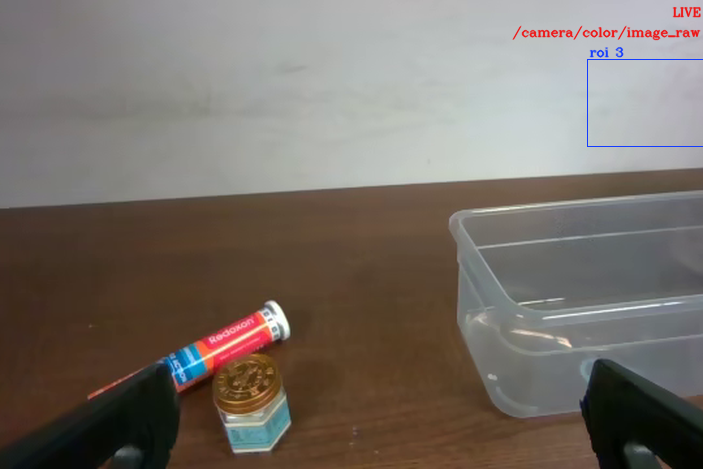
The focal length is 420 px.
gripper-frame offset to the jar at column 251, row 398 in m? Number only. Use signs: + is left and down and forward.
[+0.076, +0.118, +0.105]
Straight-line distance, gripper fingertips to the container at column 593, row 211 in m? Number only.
0.305
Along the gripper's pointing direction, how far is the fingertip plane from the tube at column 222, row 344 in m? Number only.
0.172
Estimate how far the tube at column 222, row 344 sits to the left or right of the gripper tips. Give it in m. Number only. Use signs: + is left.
+0.120
